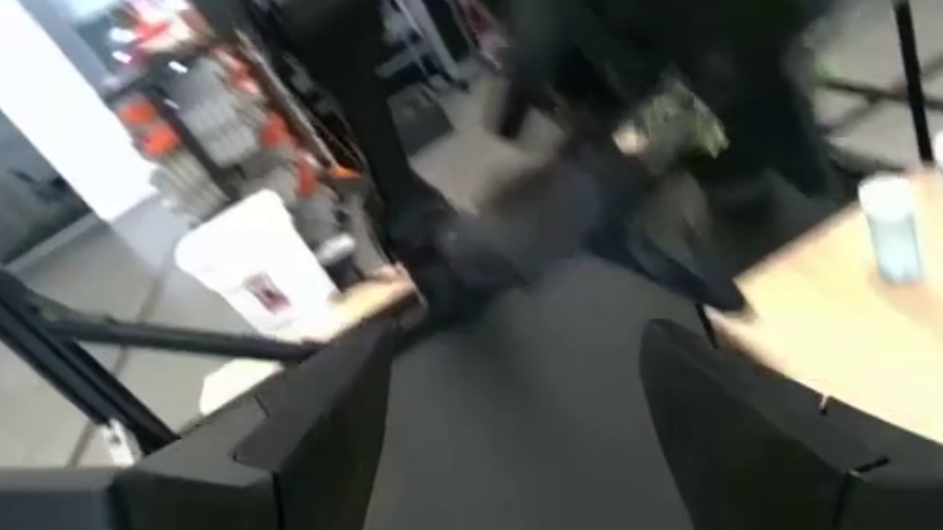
tool tip to the bottle - 36.3 cm
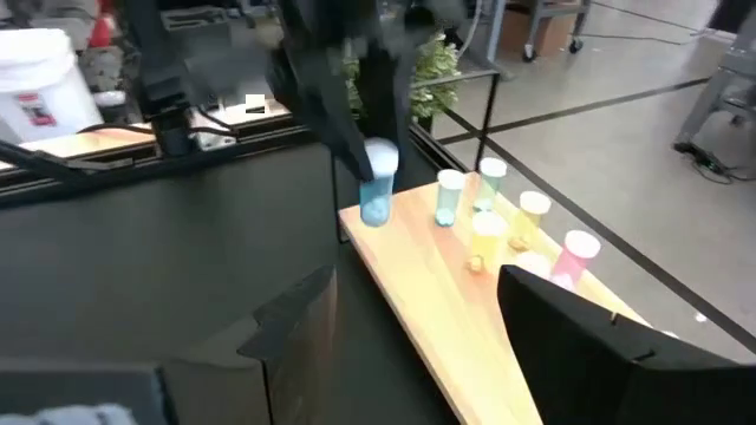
tool tip to the white cap located at (382, 156) - 15.8 cm
